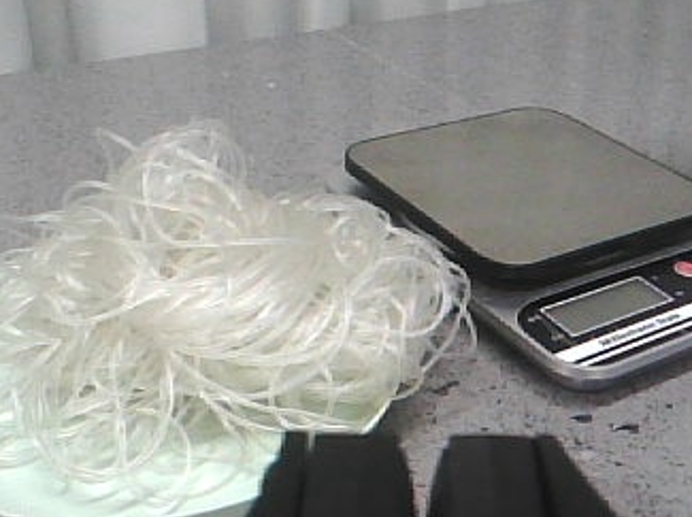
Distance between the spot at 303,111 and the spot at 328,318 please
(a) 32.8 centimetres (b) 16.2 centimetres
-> a
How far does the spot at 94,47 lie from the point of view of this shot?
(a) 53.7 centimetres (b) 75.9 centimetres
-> b
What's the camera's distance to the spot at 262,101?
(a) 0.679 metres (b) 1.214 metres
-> a
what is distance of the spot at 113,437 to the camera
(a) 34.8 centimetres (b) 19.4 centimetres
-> a
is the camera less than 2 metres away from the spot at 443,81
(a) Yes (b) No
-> a
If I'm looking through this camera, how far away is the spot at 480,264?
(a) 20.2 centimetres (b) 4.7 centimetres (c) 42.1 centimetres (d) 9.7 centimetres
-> c
